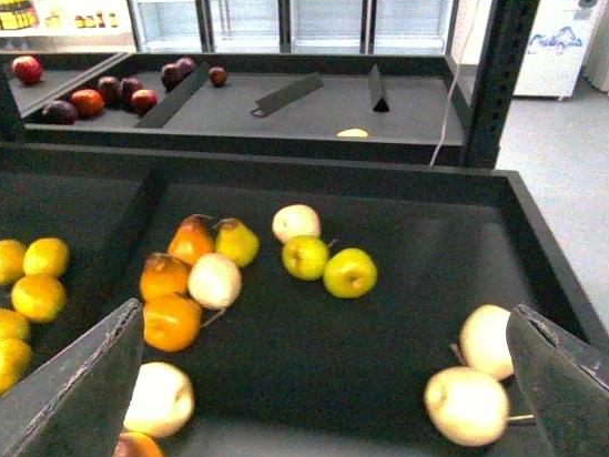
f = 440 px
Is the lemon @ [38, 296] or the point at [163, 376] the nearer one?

point at [163, 376]

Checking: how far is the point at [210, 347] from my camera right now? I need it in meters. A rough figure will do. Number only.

0.60

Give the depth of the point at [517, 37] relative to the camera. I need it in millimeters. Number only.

758

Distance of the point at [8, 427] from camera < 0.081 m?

yes

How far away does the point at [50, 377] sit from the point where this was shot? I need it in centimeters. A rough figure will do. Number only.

7

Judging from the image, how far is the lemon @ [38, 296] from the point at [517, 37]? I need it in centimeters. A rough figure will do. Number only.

87

